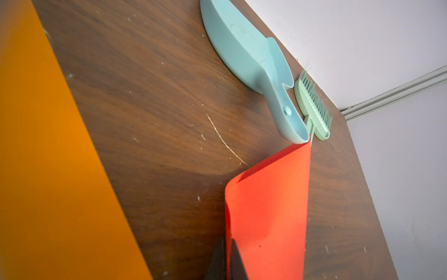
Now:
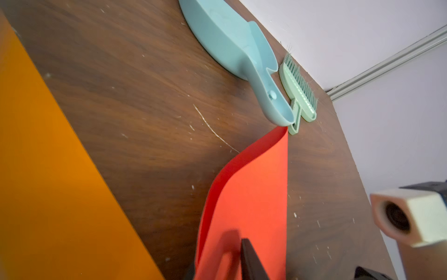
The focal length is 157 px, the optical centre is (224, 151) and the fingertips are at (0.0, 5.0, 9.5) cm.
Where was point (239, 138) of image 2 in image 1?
[250, 151]
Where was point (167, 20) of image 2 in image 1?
[189, 31]
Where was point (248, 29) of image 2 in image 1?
[266, 45]
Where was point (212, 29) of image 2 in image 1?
[231, 43]
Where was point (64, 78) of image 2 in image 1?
[85, 79]
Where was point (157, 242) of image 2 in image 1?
[156, 254]
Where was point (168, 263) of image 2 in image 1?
[165, 278]
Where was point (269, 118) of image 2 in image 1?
[282, 133]
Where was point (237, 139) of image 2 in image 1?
[247, 152]
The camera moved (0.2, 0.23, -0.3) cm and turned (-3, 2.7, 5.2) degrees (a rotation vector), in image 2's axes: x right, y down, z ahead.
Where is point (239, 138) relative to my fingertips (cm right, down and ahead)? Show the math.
Match in image 1: (250, 151)
Lens distortion: small
With the camera's turn undone = (250, 151) rotated by (3, -2.7, -5.2) degrees = (242, 141)
Shift in x = 242 - 239 = 3 px, too small to triangulate
Depth by eye ~ 15.5 cm
Right of the camera = (x - centre x) * depth / focal length = (239 - 224) * 15.5 / 157 = 1.5 cm
Down from the camera = (y - centre y) * depth / focal length = (138 - 151) * 15.5 / 157 = -1.3 cm
From the fingertips = (right, down, depth) - fingertips = (1.5, -1.3, 15.5) - (0.0, 5.0, 9.5) = (1.5, -6.3, 6.0) cm
Between the fingers? no
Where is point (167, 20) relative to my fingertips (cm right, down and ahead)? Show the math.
Match in image 1: (189, 31)
Lens distortion: small
With the camera's turn undone = (189, 31) rotated by (3, -2.7, -5.2) degrees = (168, 20)
Shift in x = 168 - 167 = 1 px, too small to triangulate
Depth by eye ~ 14.0 cm
Right of the camera ~ -5.1 cm
Down from the camera ~ -11.0 cm
From the fingertips = (right, down, depth) - fingertips = (-5.1, -11.0, 14.0) - (0.0, 5.0, 9.5) = (-5.1, -16.0, 4.5) cm
Between the fingers? no
